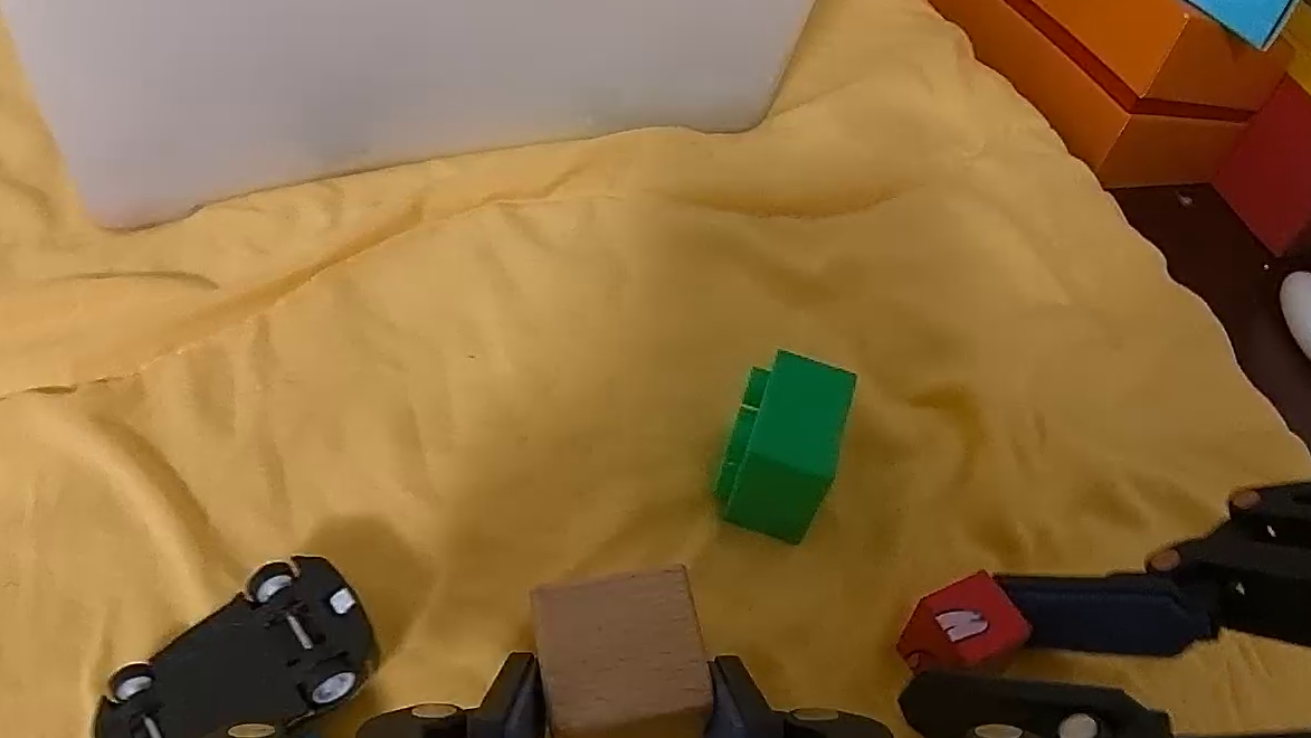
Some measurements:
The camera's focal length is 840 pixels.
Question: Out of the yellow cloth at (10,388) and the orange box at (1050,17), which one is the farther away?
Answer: the orange box

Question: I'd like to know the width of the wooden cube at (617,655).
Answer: ~1.1 inches

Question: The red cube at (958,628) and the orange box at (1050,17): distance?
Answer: ~11.1 inches

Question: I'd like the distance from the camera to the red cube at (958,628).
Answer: ~6.3 inches

